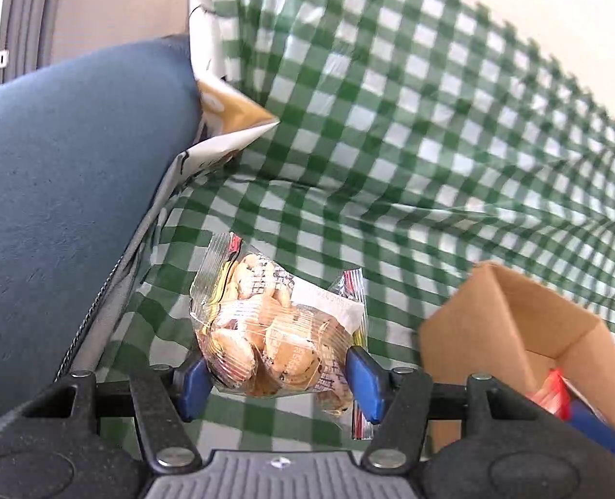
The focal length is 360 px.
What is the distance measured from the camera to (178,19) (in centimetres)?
60.0

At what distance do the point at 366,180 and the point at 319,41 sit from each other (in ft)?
0.70

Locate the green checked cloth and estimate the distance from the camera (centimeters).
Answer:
[390,161], 51.0 centimeters

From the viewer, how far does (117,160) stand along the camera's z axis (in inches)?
9.55

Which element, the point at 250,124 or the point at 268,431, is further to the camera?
the point at 250,124

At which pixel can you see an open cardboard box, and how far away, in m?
(530, 330), 0.417 m

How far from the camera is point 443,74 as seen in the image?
1.584 feet

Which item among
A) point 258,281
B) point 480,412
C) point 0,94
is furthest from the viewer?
point 0,94

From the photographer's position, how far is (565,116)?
52.1 cm

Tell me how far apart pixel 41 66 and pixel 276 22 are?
620 mm

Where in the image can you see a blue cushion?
(26, 214)

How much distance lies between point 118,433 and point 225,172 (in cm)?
40.1

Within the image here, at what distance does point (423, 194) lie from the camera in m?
0.54

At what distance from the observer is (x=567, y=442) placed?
2.11 inches

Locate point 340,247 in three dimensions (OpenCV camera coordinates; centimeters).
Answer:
(4.5, -0.2, 49.5)

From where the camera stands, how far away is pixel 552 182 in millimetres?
562

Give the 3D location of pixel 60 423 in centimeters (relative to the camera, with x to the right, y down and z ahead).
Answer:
(-5.3, 3.7, 5.7)

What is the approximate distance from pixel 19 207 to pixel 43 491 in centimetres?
16.5

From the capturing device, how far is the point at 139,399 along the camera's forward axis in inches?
2.99

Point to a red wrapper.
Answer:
[550,392]

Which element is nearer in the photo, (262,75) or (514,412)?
(514,412)
